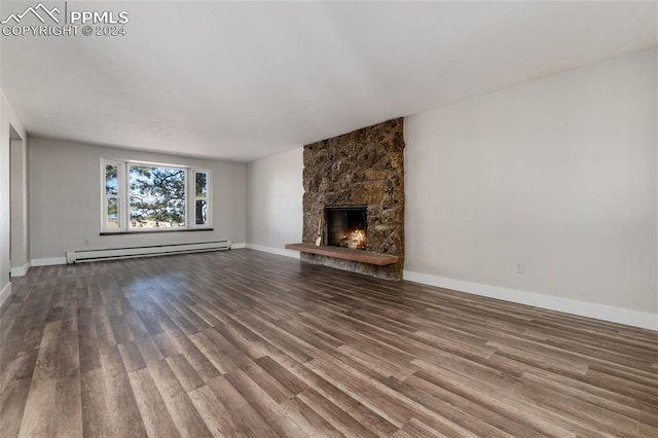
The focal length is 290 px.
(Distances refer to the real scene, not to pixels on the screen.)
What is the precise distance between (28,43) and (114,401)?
9.42 feet

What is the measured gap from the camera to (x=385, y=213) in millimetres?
4453

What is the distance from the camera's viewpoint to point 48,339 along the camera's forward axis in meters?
2.30

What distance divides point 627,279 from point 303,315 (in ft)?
9.91

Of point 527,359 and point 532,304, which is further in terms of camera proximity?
point 532,304

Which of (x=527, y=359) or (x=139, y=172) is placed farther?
(x=139, y=172)

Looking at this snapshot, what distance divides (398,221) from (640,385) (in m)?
2.86

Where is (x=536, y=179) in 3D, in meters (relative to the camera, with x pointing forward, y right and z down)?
(3.11, 2.26, -0.43)

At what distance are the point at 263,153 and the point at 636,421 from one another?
6.81 m

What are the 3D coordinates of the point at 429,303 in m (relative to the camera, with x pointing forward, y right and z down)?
(3.20, 1.13, 0.95)

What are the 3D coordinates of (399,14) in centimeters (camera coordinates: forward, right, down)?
(204, 50, -146)

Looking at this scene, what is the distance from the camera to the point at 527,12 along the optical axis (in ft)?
6.70

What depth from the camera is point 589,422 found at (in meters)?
1.41

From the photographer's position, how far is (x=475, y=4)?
1.95 m

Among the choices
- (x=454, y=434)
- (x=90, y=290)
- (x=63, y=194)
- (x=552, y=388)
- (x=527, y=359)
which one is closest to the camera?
(x=454, y=434)

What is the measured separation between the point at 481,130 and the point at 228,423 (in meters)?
3.82

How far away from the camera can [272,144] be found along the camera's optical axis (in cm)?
597

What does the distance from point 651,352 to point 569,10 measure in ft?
8.38

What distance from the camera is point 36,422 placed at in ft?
4.56

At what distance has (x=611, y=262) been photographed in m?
2.68

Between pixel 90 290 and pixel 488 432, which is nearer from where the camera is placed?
pixel 488 432

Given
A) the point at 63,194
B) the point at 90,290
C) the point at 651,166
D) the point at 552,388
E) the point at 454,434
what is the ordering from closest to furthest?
the point at 454,434 < the point at 552,388 < the point at 651,166 < the point at 90,290 < the point at 63,194

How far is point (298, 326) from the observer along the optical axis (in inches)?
101
